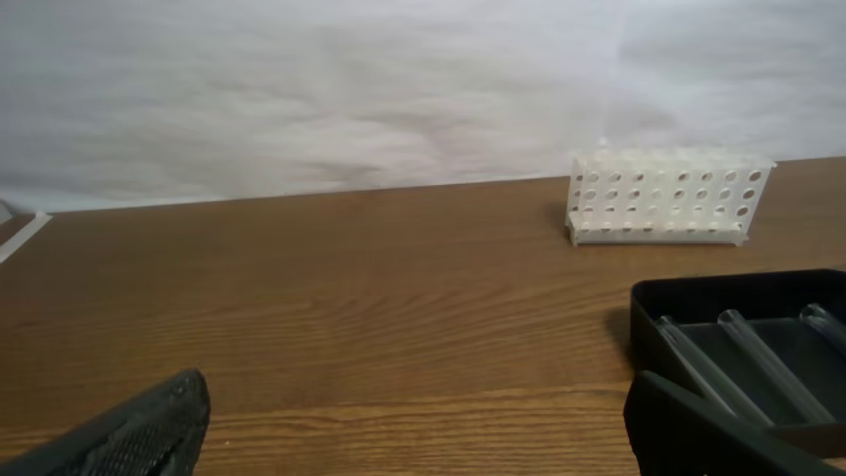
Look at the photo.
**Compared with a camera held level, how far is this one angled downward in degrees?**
Roughly 30 deg

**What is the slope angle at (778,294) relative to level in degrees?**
Roughly 82 deg

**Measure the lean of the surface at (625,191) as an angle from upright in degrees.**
Roughly 1 deg

